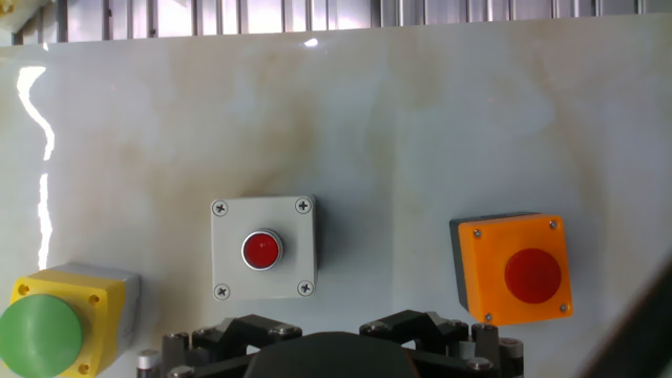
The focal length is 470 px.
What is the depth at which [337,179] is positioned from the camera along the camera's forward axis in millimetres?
425

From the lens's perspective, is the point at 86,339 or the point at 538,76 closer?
the point at 86,339

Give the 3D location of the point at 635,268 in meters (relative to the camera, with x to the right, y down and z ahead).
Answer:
(0.267, 0.075, 0.429)

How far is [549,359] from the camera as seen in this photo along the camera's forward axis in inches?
16.80

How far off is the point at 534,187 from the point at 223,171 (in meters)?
0.280

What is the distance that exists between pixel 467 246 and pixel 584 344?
16.0 cm

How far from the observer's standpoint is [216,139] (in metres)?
0.423

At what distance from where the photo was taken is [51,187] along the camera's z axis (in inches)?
16.52

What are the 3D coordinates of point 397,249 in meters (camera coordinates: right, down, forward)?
(0.052, 0.058, 0.425)

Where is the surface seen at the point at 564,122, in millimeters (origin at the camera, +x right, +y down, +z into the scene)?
(203, -56, 429)

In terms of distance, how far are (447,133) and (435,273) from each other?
12.6 centimetres

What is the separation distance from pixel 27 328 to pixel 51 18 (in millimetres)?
268

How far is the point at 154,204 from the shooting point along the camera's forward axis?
1.383 feet

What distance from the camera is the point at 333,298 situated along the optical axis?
1.390 feet

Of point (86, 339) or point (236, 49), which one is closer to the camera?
point (86, 339)

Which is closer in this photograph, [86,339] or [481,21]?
[86,339]

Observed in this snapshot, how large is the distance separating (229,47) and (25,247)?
0.251 metres

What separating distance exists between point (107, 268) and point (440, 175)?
12.07 inches

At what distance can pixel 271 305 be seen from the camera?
42.3cm

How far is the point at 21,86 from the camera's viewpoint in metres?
0.419

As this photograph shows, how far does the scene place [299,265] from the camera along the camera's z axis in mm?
341
